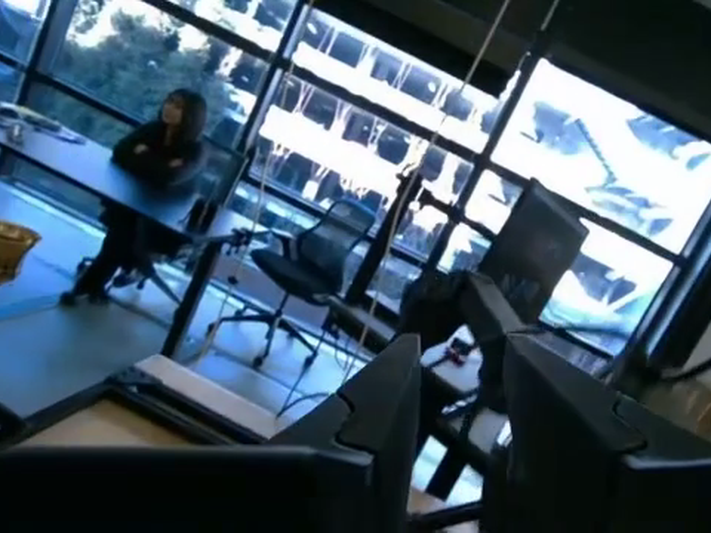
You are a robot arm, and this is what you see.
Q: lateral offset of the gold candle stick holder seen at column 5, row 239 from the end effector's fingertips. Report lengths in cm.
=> From here, 24.0 cm left.
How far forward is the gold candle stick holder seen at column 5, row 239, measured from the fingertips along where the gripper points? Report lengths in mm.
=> 158 mm from the fingertips.
